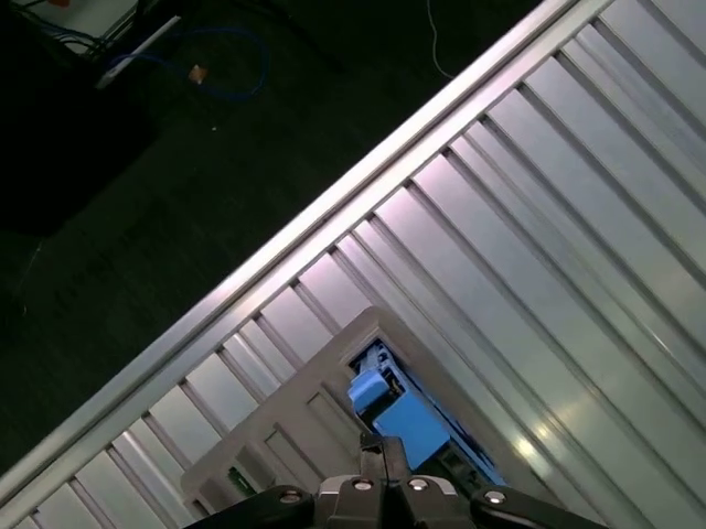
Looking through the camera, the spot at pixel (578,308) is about 33.5 centimeters away.
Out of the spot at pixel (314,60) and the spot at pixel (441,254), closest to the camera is the spot at pixel (441,254).
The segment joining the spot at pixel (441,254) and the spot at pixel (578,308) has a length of 11.3 centimeters.
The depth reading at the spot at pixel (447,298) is 34.1 centimeters.
